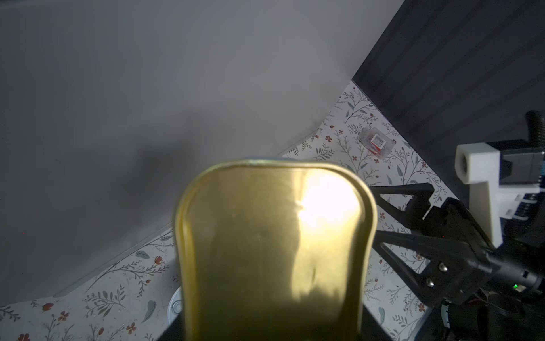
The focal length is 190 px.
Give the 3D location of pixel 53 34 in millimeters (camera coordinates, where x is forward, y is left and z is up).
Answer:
(75, 86, 50)

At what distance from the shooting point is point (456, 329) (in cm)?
35.2

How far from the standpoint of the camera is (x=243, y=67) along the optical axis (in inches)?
6.02

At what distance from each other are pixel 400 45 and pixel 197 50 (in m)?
0.606

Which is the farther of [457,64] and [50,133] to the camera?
[457,64]

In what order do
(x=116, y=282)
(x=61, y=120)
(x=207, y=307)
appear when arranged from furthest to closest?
1. (x=116, y=282)
2. (x=61, y=120)
3. (x=207, y=307)

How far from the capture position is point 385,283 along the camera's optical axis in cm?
38.2

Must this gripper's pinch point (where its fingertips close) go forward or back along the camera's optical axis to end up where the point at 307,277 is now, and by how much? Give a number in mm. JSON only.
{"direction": "back", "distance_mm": 31}

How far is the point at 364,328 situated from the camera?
0.197ft

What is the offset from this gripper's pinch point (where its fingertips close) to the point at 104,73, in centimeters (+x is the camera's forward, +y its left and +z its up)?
(0.2, 8.4, 9.7)

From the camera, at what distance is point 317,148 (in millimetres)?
472

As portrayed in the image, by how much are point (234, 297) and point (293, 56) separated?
188mm

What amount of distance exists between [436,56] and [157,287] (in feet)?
2.442

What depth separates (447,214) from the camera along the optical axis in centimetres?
23.3

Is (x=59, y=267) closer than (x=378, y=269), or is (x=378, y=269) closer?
(x=59, y=267)

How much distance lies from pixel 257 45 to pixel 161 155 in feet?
0.396

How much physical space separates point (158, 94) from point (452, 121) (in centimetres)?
65.6

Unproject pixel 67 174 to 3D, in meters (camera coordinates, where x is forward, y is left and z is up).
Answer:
(0.129, 0.138, -0.002)

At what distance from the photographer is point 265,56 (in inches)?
6.24

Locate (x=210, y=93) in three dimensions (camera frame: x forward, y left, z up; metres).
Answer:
(0.152, 0.049, 0.058)

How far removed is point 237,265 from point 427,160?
0.706m

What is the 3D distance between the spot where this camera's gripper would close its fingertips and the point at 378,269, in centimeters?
38.9

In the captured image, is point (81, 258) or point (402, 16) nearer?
point (81, 258)

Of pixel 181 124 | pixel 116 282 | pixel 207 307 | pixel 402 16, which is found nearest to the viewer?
pixel 207 307

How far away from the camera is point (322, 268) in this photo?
6.4 cm

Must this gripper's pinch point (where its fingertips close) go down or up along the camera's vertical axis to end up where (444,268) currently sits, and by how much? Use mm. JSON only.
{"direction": "down", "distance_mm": 30}

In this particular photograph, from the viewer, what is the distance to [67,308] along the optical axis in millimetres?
277
